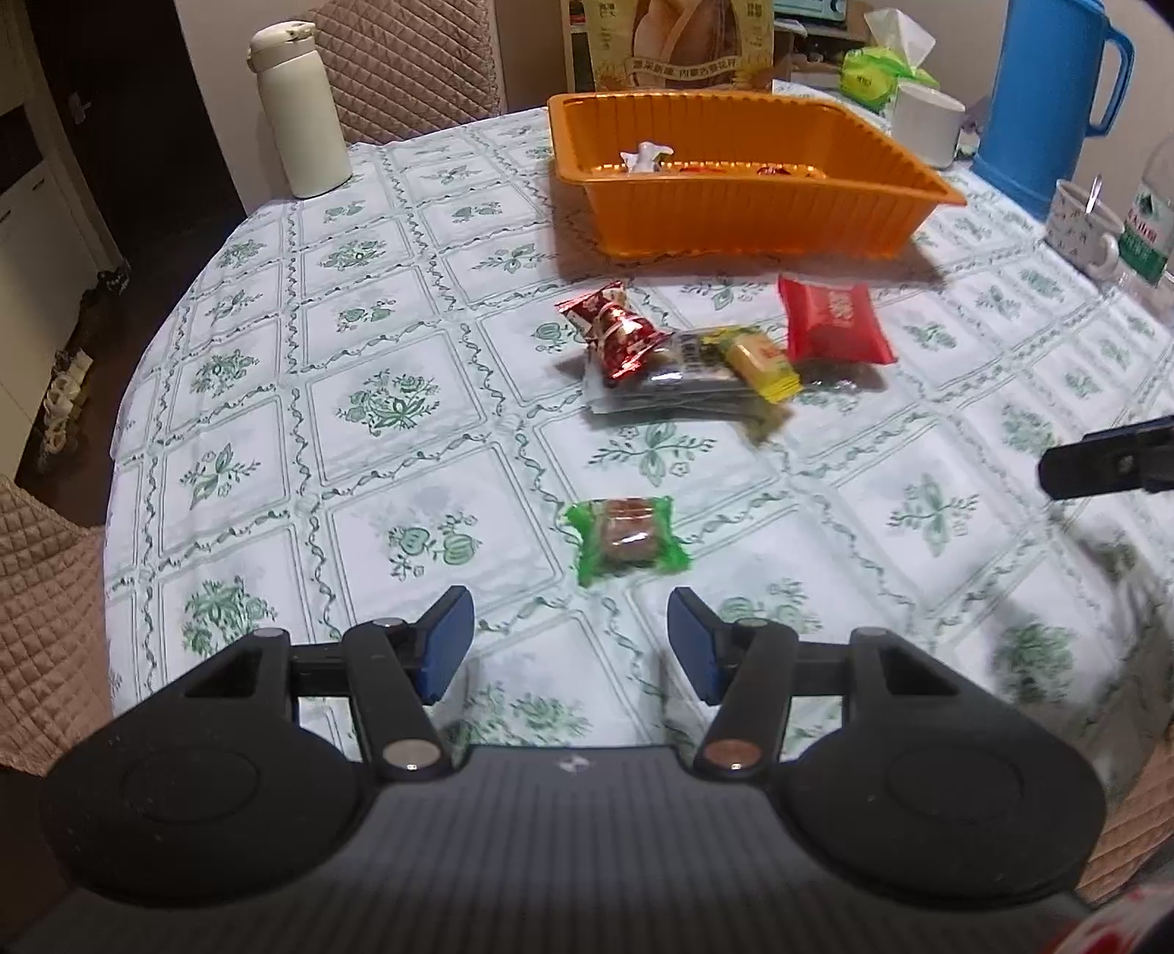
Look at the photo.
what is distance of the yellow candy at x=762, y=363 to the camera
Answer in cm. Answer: 22.2
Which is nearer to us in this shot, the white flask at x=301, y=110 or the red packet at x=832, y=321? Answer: red packet
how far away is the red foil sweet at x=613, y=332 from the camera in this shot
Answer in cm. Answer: 23.4
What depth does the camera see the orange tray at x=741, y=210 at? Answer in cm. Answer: 29.6
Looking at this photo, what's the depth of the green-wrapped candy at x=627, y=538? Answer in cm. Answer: 19.8
